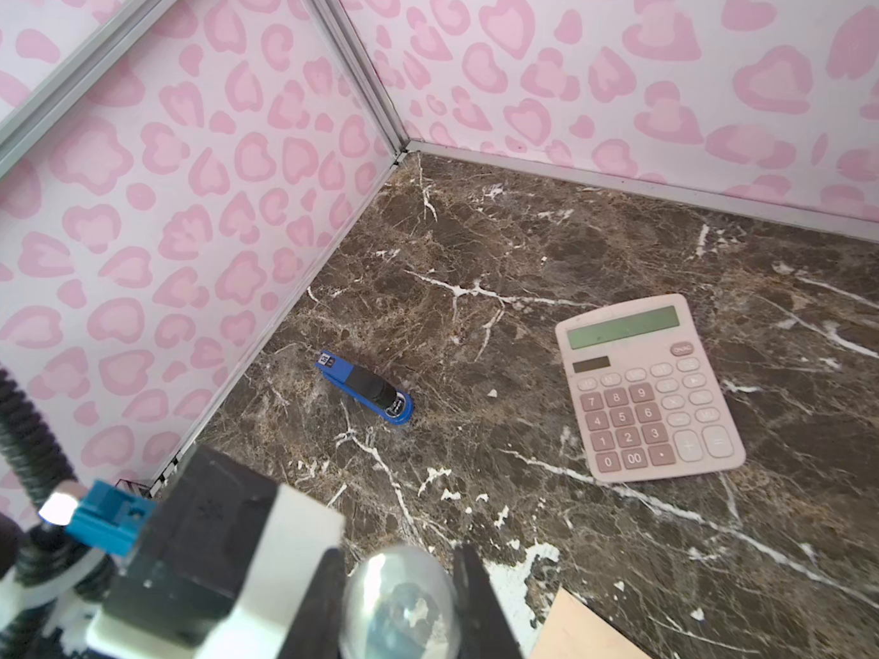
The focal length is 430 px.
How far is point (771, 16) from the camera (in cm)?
34.7
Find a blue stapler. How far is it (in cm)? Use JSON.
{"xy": [391, 402], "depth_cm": 48.9}
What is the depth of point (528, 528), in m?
0.401
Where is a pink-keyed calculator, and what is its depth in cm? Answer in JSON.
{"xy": [655, 423], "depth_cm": 38.0}
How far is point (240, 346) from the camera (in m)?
0.766
